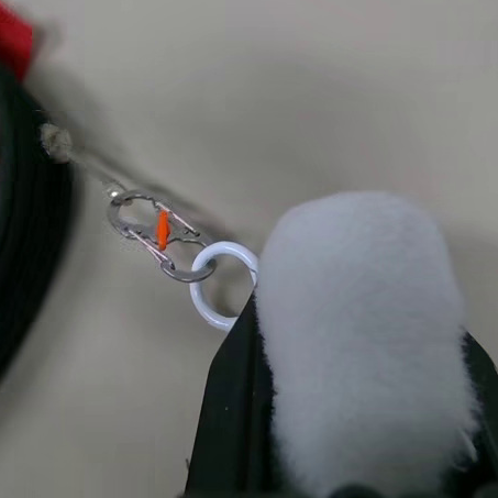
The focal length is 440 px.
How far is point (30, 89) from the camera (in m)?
0.15
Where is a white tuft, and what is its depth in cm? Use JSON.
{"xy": [360, 306], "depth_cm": 6.4}
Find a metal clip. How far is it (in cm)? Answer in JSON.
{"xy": [184, 233], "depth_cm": 12.6}
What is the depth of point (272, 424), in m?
0.06
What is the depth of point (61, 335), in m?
0.12
